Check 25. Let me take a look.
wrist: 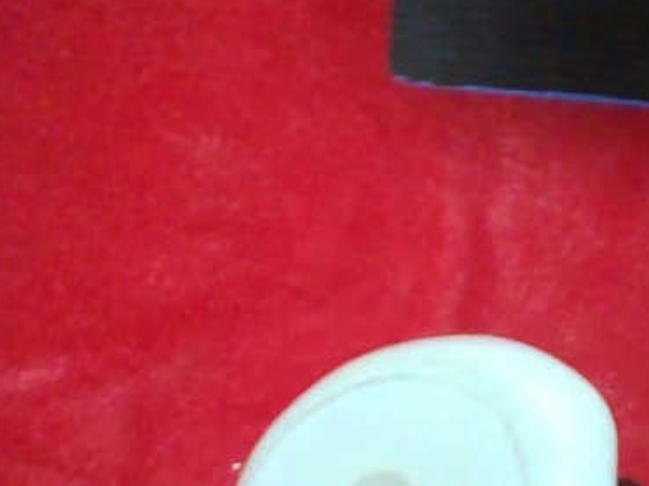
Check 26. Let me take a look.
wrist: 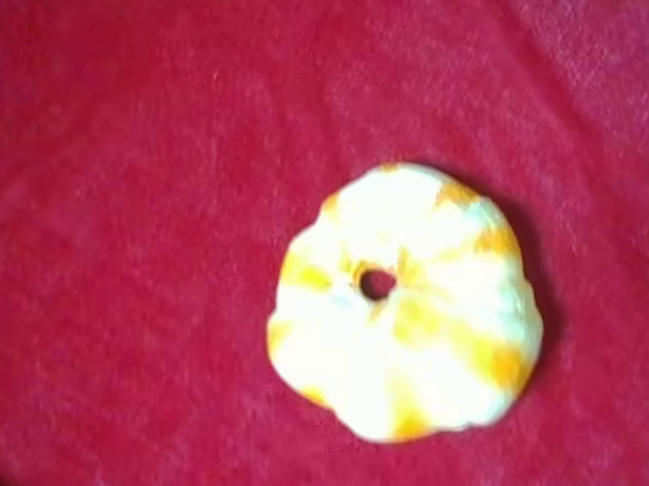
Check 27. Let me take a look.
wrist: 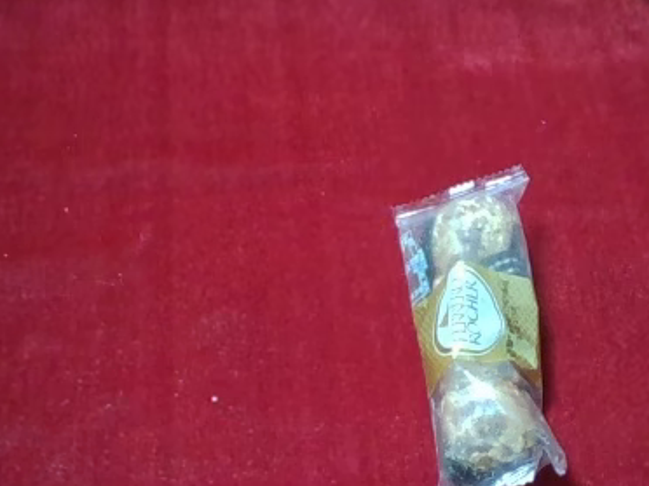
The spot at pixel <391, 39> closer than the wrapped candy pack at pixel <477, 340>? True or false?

False.

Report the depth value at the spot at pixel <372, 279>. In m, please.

From the viewpoint of this photo, the spot at pixel <372, 279> is 0.440 m away.

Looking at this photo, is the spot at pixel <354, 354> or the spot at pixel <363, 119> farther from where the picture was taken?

Between the spot at pixel <363, 119> and the spot at pixel <354, 354>, the one that lies farther from the camera is the spot at pixel <363, 119>.

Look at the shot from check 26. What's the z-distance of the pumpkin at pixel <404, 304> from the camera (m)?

The distance between the lens and the pumpkin at pixel <404, 304> is 0.405 m.

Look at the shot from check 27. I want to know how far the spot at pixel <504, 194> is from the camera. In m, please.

The image puts the spot at pixel <504, 194> at a depth of 0.426 m.

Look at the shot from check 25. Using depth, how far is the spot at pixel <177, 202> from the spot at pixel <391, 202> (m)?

A string stretched from the spot at pixel <177, 202> to the spot at pixel <391, 202> would measure 0.060 m.

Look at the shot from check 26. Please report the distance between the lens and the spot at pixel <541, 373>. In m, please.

Along the camera's viewing axis, the spot at pixel <541, 373> is 0.438 m out.

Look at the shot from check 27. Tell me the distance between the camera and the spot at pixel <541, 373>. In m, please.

The spot at pixel <541, 373> sits 0.409 m from the camera.

